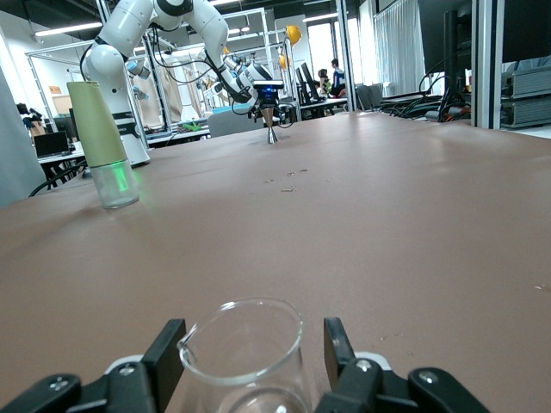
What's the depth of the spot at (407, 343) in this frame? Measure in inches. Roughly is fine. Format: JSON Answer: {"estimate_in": 8}
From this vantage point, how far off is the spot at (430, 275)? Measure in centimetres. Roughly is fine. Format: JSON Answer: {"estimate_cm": 25}
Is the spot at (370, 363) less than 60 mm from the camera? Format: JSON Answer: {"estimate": false}
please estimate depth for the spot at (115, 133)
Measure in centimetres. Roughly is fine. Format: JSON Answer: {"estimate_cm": 62}
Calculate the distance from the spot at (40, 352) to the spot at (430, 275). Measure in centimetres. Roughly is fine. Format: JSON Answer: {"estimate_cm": 30}
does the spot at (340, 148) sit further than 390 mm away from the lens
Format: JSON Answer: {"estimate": true}
